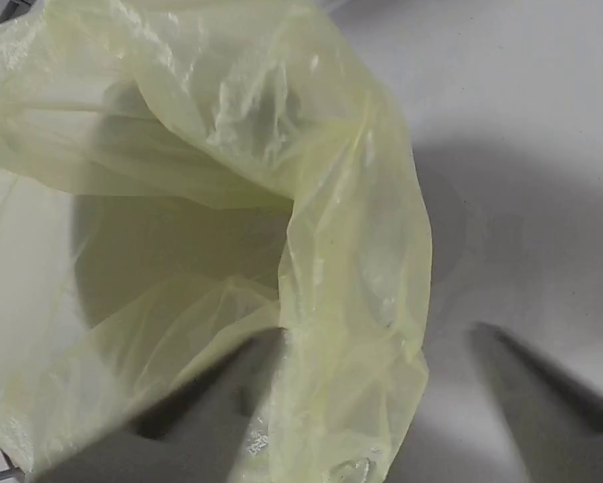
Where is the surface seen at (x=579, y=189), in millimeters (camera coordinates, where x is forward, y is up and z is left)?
(255, 36, -258)

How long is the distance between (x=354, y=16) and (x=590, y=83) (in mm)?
296

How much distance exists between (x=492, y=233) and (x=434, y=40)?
0.22 meters

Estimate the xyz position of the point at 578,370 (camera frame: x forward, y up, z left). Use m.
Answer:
(0.263, -0.139, -0.251)

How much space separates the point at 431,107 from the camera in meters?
0.33

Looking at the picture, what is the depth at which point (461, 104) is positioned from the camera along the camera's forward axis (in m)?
0.31

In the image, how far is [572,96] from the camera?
250 millimetres

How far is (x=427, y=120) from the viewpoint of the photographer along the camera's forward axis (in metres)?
0.33

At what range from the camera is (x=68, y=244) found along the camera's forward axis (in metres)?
0.21

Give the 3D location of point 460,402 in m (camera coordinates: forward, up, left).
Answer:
(0.324, -0.172, -0.152)

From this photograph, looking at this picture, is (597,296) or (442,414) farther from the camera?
(442,414)

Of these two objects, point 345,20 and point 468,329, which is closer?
point 468,329

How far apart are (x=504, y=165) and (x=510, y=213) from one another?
48 mm

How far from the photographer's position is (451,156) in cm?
32.1

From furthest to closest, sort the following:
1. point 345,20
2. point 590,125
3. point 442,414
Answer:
point 345,20 → point 442,414 → point 590,125

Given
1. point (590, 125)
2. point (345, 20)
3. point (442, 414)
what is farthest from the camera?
point (345, 20)

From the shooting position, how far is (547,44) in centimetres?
25.6

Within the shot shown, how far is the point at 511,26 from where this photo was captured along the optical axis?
0.27 m

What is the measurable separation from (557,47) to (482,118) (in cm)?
11.6

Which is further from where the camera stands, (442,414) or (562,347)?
(442,414)

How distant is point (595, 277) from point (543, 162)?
122 mm

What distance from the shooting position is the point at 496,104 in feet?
0.95

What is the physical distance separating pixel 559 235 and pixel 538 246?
0.88 inches
